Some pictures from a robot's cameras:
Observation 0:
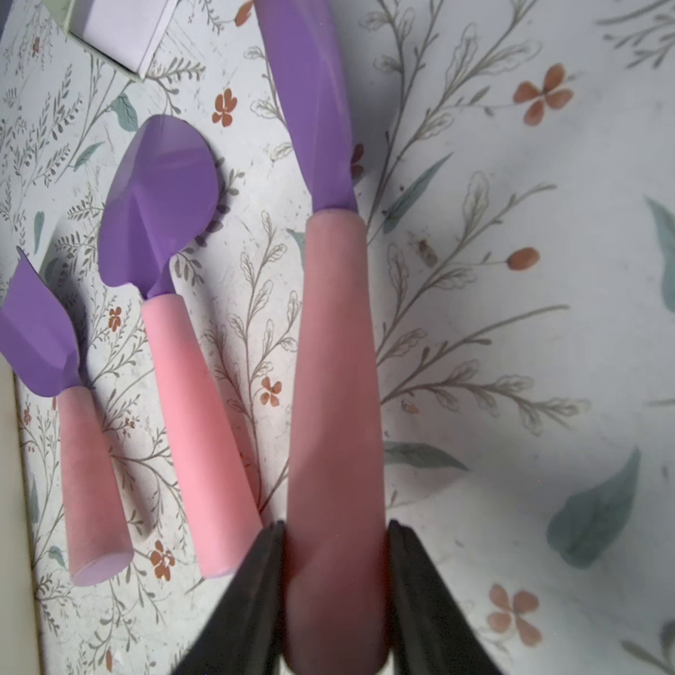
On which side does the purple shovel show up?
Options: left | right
left
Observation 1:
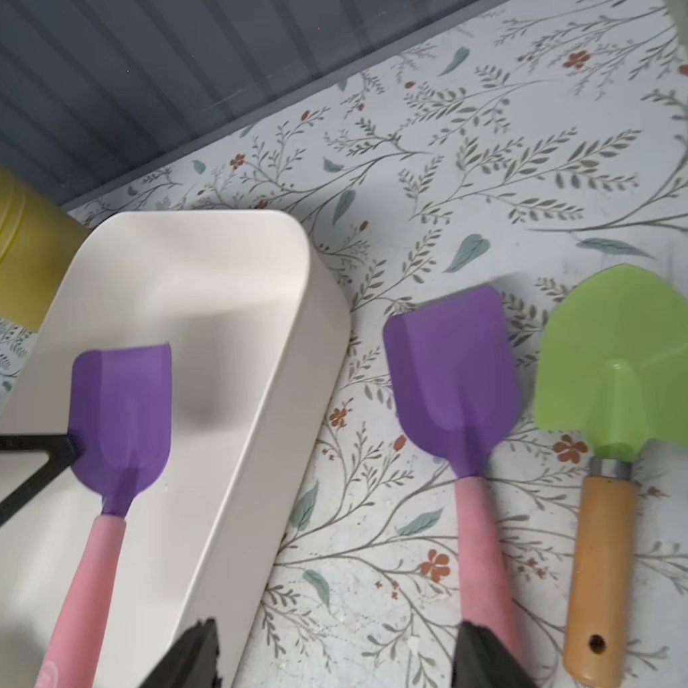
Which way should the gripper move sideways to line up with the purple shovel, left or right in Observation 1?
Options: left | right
left
